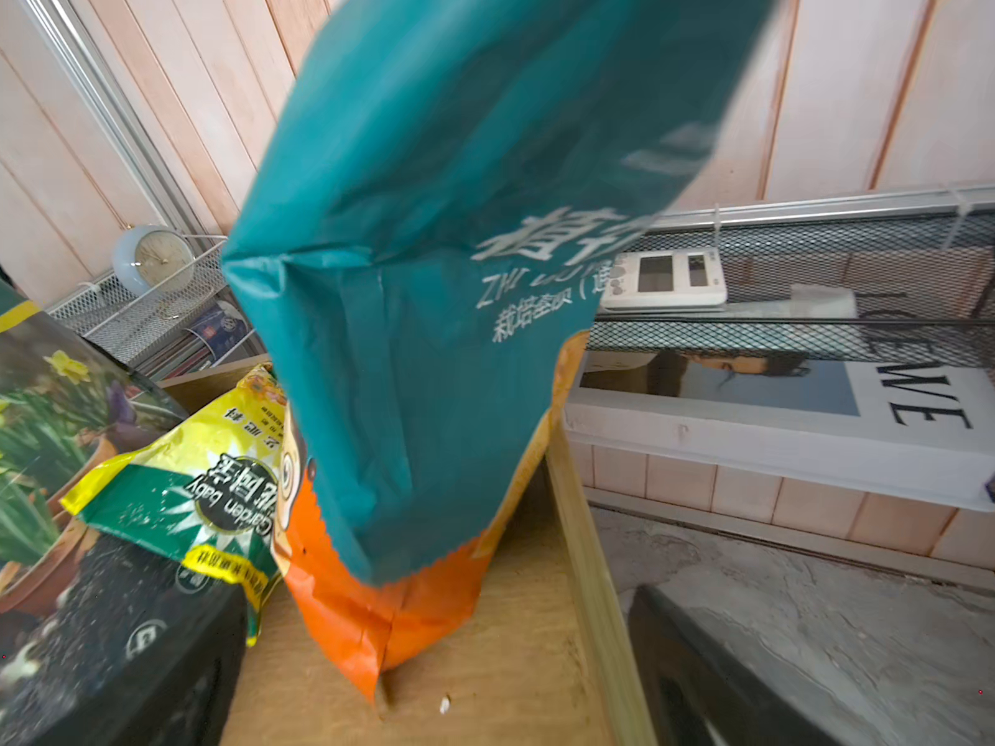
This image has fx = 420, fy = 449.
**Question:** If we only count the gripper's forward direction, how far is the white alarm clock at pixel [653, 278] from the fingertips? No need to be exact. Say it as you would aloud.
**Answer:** Twenty-five centimetres.

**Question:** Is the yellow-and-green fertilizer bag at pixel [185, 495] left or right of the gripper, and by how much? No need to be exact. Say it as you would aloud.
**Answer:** Twelve centimetres left.

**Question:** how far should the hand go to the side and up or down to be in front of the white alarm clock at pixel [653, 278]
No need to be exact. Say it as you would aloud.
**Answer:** Sixteen centimetres right, zero centimetres up.

